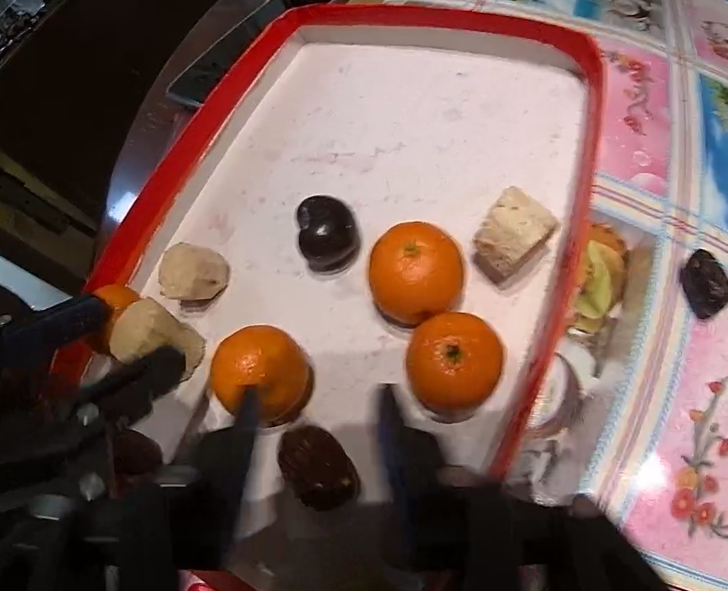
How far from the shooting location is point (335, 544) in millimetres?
138

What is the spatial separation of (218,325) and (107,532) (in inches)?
5.22

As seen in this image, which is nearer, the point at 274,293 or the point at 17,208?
the point at 274,293

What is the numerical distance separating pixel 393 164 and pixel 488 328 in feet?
0.325

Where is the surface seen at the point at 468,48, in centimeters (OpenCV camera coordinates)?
(6.6, -14.6, 21.6)

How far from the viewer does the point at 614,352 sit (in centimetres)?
14.3

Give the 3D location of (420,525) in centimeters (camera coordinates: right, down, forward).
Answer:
(1.2, 4.4, 7.3)

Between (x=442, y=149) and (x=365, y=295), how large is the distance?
8.2 centimetres

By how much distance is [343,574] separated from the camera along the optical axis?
13.2 cm

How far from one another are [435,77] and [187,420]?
221 millimetres

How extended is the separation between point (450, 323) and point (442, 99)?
0.442 ft

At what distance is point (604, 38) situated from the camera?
0.205 metres

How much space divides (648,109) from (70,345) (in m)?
0.337

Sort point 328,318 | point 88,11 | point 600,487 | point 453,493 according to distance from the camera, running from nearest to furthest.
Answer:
point 453,493 → point 600,487 → point 328,318 → point 88,11

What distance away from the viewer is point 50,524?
0.055m

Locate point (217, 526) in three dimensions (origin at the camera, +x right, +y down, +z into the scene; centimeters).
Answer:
(-2.7, 4.5, 7.0)

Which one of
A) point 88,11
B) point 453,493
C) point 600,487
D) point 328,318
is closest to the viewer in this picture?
point 453,493

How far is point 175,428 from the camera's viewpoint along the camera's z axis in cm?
17.2

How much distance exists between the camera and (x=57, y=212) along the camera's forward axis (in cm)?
95.9

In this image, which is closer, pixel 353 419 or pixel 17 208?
pixel 353 419

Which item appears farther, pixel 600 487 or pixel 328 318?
pixel 328 318

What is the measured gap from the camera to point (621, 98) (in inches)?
7.28

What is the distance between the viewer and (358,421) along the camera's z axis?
155 mm
